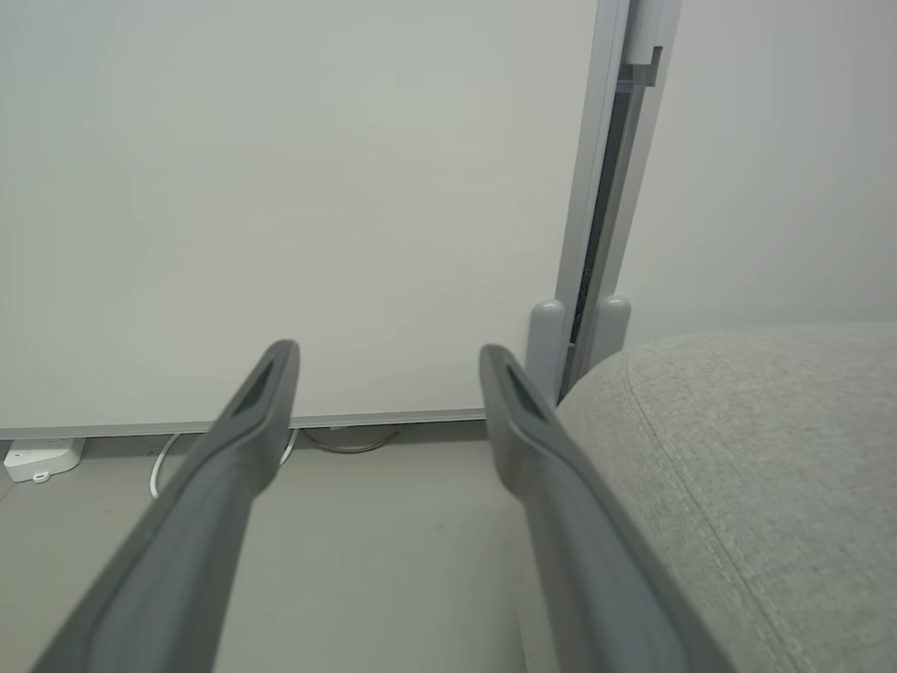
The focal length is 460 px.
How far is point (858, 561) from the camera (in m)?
0.145
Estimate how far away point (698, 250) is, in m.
0.517
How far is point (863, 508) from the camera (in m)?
0.159
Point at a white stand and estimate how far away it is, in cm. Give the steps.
Location: (41, 459)
Endpoints: (4, 462), (79, 459)
Apparent size = sqrt((79 - 4)**2 + (462 - 459)**2) = 75 px
Physical size ~ 10.0 cm
Distance from the camera = focal length * physical size / apparent size = 460 * 10.0 / 75 = 61.3 cm
